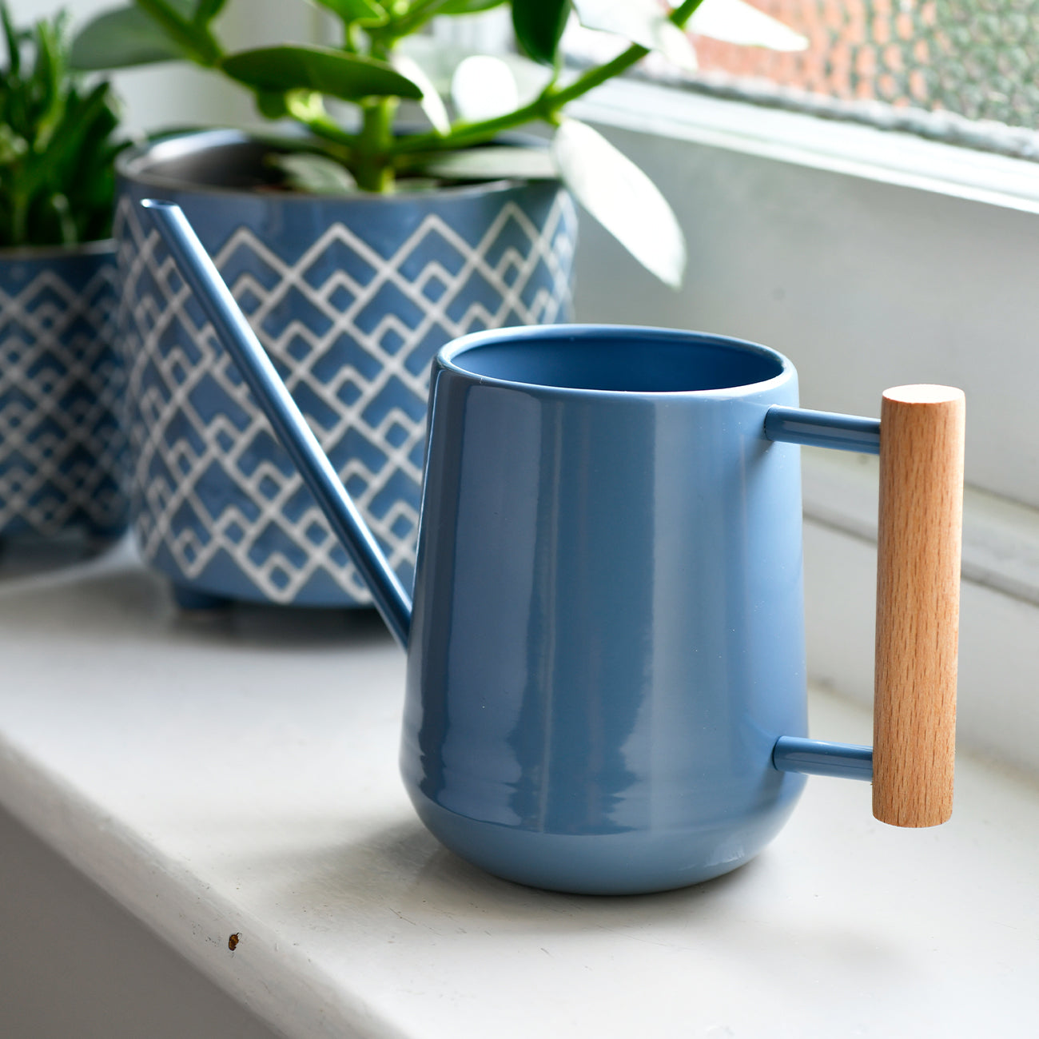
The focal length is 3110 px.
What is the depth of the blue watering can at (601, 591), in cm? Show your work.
Edges: (143, 207), (961, 403)
True size ≈ 20.4 cm
Size in the image = √((961 - 143)² + (403 - 207)²) = 841 px
Distance from the camera = focal length · true size / size in the image = 3110 · 20.4 / 841 = 75.4 cm
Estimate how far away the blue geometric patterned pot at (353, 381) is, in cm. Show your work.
Edges: (291, 139), (291, 605)
True size ≈ 13.6 cm
Size in the image = 605 - 139 = 466 px
Distance from the camera = focal length · true size / size in the image = 3110 · 13.6 / 466 = 90.8 cm
